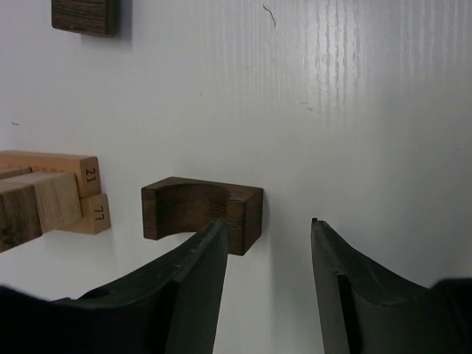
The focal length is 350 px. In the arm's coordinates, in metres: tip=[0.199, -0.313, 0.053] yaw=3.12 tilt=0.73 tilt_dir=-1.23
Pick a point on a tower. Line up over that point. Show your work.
Tower: pixel (47, 195)
Spot straight below the gripper: (296, 203)
Offset right in the picture: about -0.133 m
Offset up in the picture: about 0.005 m
Picture right, in the arm's axes = (cos(yaw), sin(yaw)) = (cos(3.12), sin(3.12)) = (-1.000, 0.022)
Picture up, in the arm's axes = (-sin(yaw), cos(yaw)) = (-0.022, -1.000)
Move = offset right * picture right + offset up * picture up = -0.133 * (-1.000, 0.022) + 0.005 * (-0.022, -1.000) = (0.133, -0.008) m
Target = tip + move = (0.199, -0.313) + (0.133, -0.008) = (0.332, -0.321) m
Length of the move = sqrt(0.133^2 + (-0.008)^2) = 0.133 m
Lined up before the move (within 0.02 m)? 0.133 >= 0.02, so no
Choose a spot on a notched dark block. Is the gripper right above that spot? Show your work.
Notched dark block: pixel (202, 211)
Spot straight below the gripper: (296, 203)
Offset right in the picture: about -0.052 m
Offset up in the picture: about -0.005 m
Picture right, in the arm's axes = (cos(yaw), sin(yaw)) = (cos(3.12), sin(3.12)) = (-1.000, 0.022)
Picture up, in the arm's axes = (-sin(yaw), cos(yaw)) = (-0.022, -1.000)
Move = offset right * picture right + offset up * picture up = -0.052 * (-1.000, 0.022) + (-0.005) * (-0.022, -1.000) = (0.052, 0.004) m
Target = tip + move = (0.199, -0.313) + (0.052, 0.004) = (0.251, -0.309) m
Length of the move = sqrt(0.052^2 + 0.004^2) = 0.052 m
Lined up (within 0.02 m)? 0.052 >= 0.02, so no
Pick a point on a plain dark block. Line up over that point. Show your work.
Plain dark block: pixel (83, 2)
Spot straight below the gripper: (296, 203)
Offset right in the picture: about -0.109 m
Offset up in the picture: about 0.108 m
Picture right, in the arm's axes = (cos(yaw), sin(yaw)) = (cos(3.12), sin(3.12)) = (-1.000, 0.022)
Picture up, in the arm's axes = (-sin(yaw), cos(yaw)) = (-0.022, -1.000)
Move = offset right * picture right + offset up * picture up = -0.109 * (-1.000, 0.022) + 0.108 * (-0.022, -1.000) = (0.107, -0.110) m
Target = tip + move = (0.199, -0.313) + (0.107, -0.110) = (0.306, -0.423) m
Length of the move = sqrt(0.107^2 + (-0.110)^2) = 0.153 m
Lined up before the move (within 0.02 m)? 0.153 >= 0.02, so no
